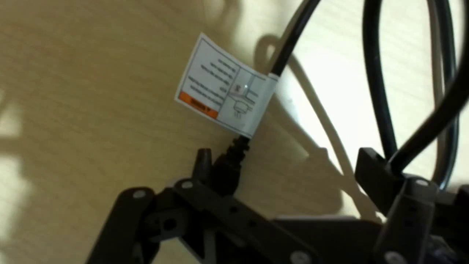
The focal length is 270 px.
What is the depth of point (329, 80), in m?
0.195
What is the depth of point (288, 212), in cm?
19.1
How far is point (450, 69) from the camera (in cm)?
18.8
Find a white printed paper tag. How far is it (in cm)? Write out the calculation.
Position in the image: (225, 91)
Opposite edges: (186, 66), (266, 108)
Span in pixels = √((266 - 186)² + (108 - 66)²) = 90 px
True span ≈ 6.2 cm
Distance = focal length · true span / span in pixels = 270 · 6.2 / 90 = 18.6 cm
